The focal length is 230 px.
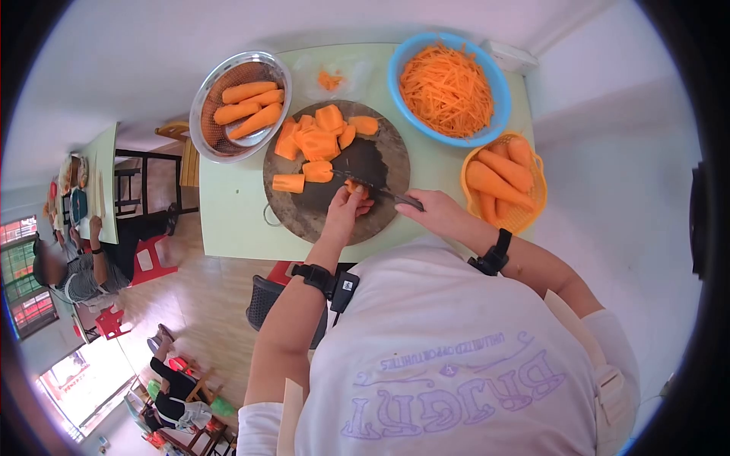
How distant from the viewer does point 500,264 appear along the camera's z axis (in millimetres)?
305

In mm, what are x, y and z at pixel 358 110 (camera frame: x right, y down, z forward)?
(13, -253, 494)

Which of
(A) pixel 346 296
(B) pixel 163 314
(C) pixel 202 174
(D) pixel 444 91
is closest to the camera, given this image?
(A) pixel 346 296

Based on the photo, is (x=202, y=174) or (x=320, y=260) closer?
(x=320, y=260)

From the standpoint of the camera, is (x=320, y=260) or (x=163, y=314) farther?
(x=163, y=314)

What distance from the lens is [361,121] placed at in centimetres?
49.5

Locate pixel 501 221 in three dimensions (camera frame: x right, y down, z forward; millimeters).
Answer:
(386, 2, 516)

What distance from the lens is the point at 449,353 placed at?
0.542 ft

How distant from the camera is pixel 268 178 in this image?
0.530m

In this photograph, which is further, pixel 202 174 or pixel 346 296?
pixel 202 174

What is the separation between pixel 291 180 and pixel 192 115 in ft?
1.131

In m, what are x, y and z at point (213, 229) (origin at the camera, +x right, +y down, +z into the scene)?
(-0.418, 0.026, 0.613)

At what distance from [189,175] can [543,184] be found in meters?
1.532

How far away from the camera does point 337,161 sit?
20.19 inches

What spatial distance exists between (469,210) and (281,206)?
1.407ft

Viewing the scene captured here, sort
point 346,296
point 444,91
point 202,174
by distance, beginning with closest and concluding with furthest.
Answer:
point 346,296, point 444,91, point 202,174

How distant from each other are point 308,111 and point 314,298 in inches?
16.24

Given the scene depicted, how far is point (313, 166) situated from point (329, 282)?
0.879 feet

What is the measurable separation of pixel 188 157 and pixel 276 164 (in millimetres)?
934

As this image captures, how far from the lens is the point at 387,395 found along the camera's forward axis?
5.64 inches

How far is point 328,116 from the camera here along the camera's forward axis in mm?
492

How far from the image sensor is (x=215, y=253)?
25.87 inches

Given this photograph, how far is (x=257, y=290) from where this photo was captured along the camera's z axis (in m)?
0.904
